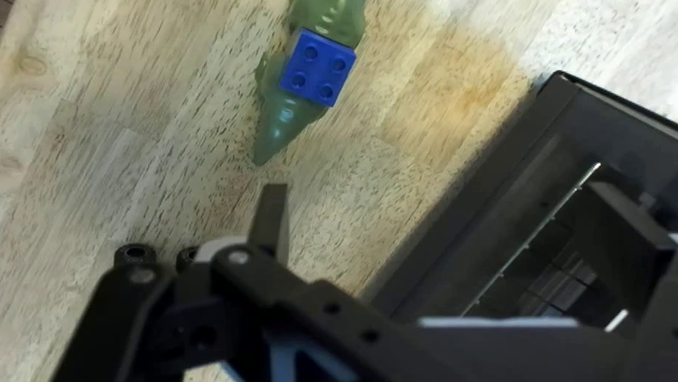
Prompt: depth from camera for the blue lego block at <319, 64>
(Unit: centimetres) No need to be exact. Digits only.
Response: 29

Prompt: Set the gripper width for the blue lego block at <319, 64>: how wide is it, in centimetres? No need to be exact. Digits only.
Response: 3

